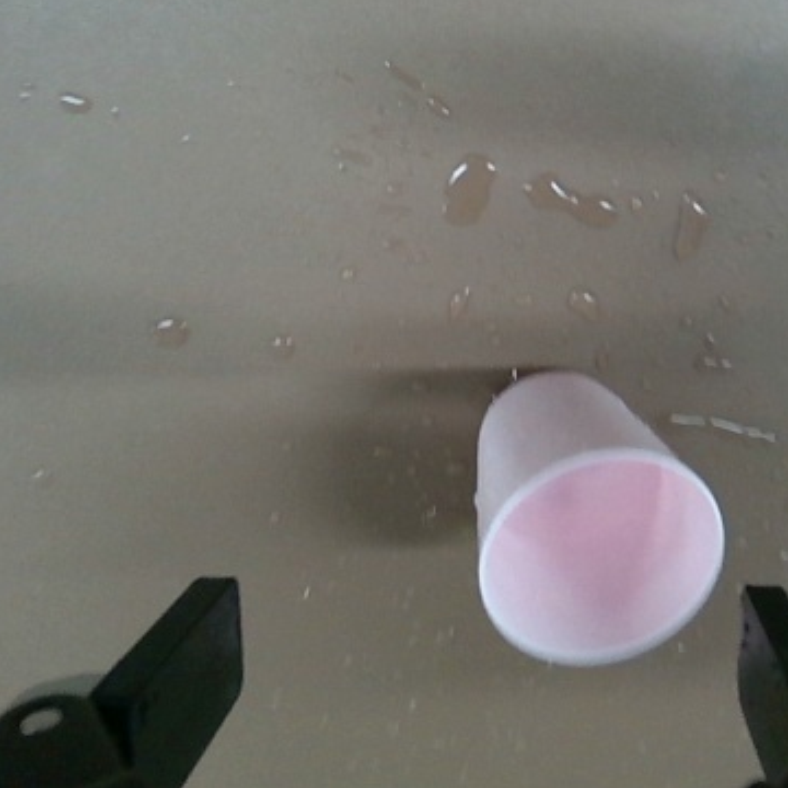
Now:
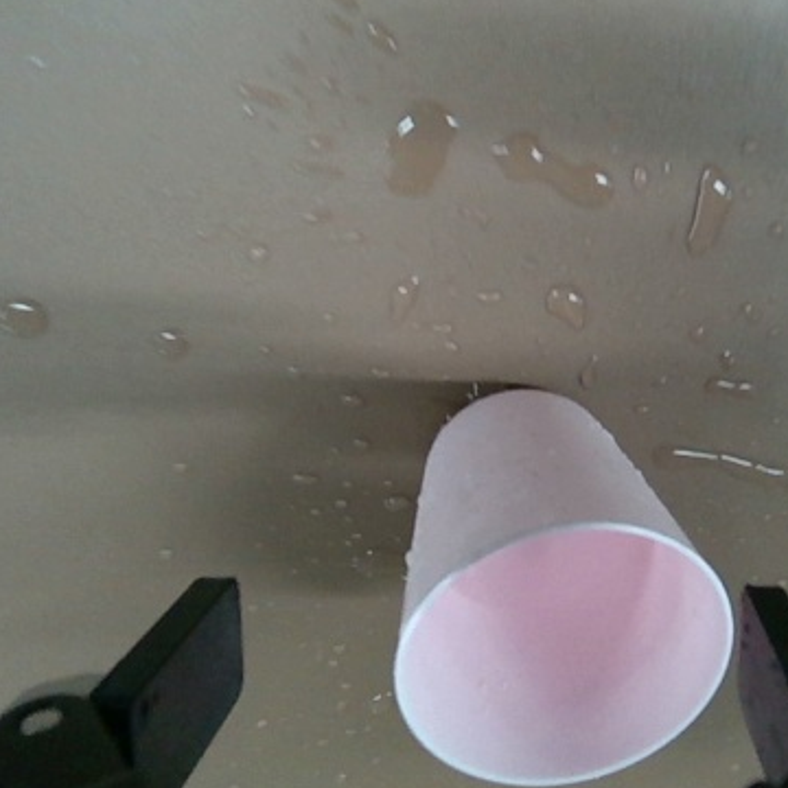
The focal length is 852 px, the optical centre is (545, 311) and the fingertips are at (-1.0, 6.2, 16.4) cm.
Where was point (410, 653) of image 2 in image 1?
[486, 567]
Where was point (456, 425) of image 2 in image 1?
[501, 402]
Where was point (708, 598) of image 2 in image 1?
[704, 515]
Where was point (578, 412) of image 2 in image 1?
[598, 388]
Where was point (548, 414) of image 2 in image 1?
[574, 388]
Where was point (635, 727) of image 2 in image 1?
[654, 614]
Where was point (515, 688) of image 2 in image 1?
[560, 597]
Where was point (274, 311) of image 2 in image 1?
[360, 319]
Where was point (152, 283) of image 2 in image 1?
[268, 301]
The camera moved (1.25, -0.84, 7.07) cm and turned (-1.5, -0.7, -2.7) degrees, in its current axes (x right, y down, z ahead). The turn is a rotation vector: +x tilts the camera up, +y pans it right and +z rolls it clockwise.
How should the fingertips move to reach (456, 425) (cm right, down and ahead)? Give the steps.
In image 1: (501, 402)
Lens distortion: small
Without the rotation = (501, 402) rotated by (1.5, 0.7, 2.7) degrees = (508, 378)
Parallax in x = 508 - 456 = 52 px
Pixels from centre = 508 - 545 = -37 px
Depth = (focal length × move right - pixels from centre × move ahead) / parallax = (852 × 1.25 - (-37) × 7.07) / 52 = (1065 - (-261.59)) / 52 = 1326.59 / 52 = 25.5 cm
Right of the camera = (x - centre x) × depth / focal length = (456 - 545) × 25.5 / 852 = -2.7 cm
Down from the camera = (y - centre y) × depth / focal length = (425 - 311) × 25.5 / 852 = 3.4 cm
From the fingertips = (right, down, depth) - fingertips = (-2.7, 3.4, 25.5) - (-1.0, 6.2, 16.4) = (-1.7, -2.8, 9.1) cm
Is that point where the fingertips would close? no
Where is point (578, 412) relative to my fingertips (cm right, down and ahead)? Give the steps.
In image 1: (598, 388)
Lens distortion: small
Without the rotation = (598, 388) rotated by (1.5, 0.7, 2.7) degrees = (605, 368)
Parallax in y = 368 - 412 = -44 px
Pixels from centre = 368 - 311 = 57 px
Depth = (focal length × move down - pixels from centre × move ahead) / parallax = (852 × (-0.84) - 57 × 7.07) / (-44) = (-715.68 - 402.99) / (-44) = -1118.67 / (-44) = 25.4 cm
Right of the camera = (x - centre x) × depth / focal length = (578 - 545) × 25.4 / 852 = 1.0 cm
Down from the camera = (y - centre y) × depth / focal length = (412 - 311) × 25.4 / 852 = 3.0 cm
From the fingertips = (right, down, depth) - fingertips = (1.0, 3.0, 25.4) - (-1.0, 6.2, 16.4) = (2.0, -3.2, 9.0) cm
Is that point where the fingertips would close? no
